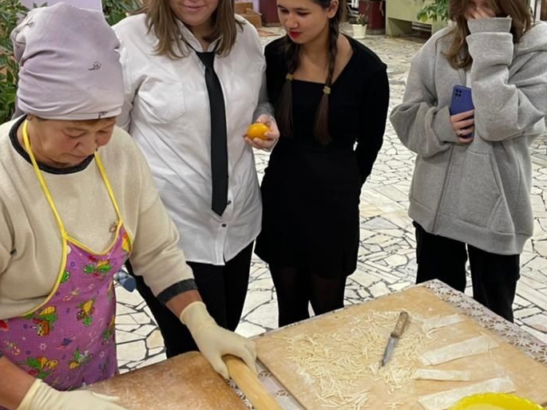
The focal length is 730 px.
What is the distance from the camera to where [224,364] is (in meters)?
1.38

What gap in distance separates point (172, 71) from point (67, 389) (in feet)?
2.58

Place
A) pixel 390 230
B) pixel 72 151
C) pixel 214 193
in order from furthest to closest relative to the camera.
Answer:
pixel 390 230, pixel 214 193, pixel 72 151

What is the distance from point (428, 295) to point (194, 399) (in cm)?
61

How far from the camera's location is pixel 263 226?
7.00ft

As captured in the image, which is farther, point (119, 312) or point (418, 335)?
point (119, 312)

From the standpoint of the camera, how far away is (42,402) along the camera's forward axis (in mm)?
1211

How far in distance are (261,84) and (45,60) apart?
0.92 metres

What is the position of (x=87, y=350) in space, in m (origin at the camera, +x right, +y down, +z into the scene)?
(-0.36, 0.28, 1.47)

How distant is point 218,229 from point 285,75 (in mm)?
487

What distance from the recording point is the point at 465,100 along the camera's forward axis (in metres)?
2.09

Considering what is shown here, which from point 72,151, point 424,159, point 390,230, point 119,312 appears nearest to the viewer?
point 72,151

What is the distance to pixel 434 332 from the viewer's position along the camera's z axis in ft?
4.96

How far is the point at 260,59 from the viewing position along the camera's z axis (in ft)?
6.53

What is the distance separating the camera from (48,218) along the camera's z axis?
4.17ft

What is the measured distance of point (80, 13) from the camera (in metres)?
1.20

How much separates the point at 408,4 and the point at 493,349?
27.4 ft

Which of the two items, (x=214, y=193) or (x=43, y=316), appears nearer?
(x=43, y=316)

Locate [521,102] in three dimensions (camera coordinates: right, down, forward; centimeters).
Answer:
(71, -29, 203)

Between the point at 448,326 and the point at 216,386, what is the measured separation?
50 cm

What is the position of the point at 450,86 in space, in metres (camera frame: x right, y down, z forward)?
(0.53, -0.36, 2.16)

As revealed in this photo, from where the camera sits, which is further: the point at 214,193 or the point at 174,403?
the point at 214,193

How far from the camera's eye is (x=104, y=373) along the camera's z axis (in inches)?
61.5
